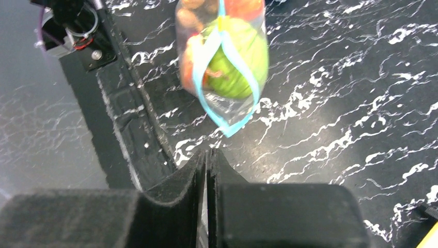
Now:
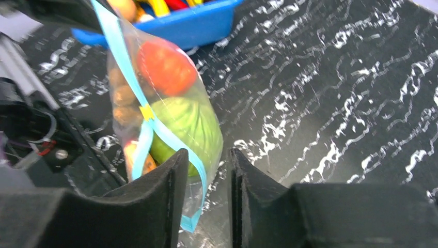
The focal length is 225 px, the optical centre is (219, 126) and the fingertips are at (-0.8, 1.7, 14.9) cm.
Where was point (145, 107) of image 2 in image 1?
[224, 18]
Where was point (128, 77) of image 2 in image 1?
out of view
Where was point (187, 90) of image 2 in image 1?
[252, 18]
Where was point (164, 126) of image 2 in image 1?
[231, 42]
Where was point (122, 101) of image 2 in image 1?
[188, 2]
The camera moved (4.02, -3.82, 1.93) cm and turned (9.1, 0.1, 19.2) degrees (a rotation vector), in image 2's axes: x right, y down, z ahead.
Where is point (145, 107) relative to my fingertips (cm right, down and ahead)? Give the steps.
In image 1: (224, 18)
Lens distortion: small
Without the rotation = (224, 18) rotated by (-9.1, -0.1, -19.2) degrees = (195, 63)
Parallax in x = 195 − 145 = 50 px
Pixels from centre = 195 − 219 = -24 px
Depth = (focal length × move right − pixels from centre × move ahead) ÷ parallax = (225 × 4.02 − (-24) × 1.93) ÷ 50 = (904.5 − (-46.32)) ÷ 50 = 950.82 ÷ 50 = 19.0 cm
Right of the camera = (x − centre x) × depth ÷ focal length = (145 − 219) × 19.0 ÷ 225 = -6.2 cm
Down from the camera = (y − centre y) × depth ÷ focal length = (107 − 126) × 19.0 ÷ 225 = -1.6 cm
Offset = (right, down, depth) − fingertips = (-6.2, -1.6, 19.0) − (-0.8, 1.7, 14.9) = (-5.4, -3.3, 4.1) cm
Would closing now pinch that exact spot? no
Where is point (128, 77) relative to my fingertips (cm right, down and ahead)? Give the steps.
In image 1: out of view, so can't triangulate
Depth by eye ≈ 18.3 cm
Right of the camera = (x − centre x) × depth ÷ focal length = (128 − 219) × 18.3 ÷ 225 = -7.4 cm
Down from the camera = (y − centre y) × depth ÷ focal length = (77 − 126) × 18.3 ÷ 225 = -4.0 cm
Offset = (right, down, depth) − fingertips = (-7.4, -4.0, 18.3) − (-0.8, 1.7, 14.9) = (-6.6, -5.7, 3.4) cm
Would closing now pinch that exact spot? no
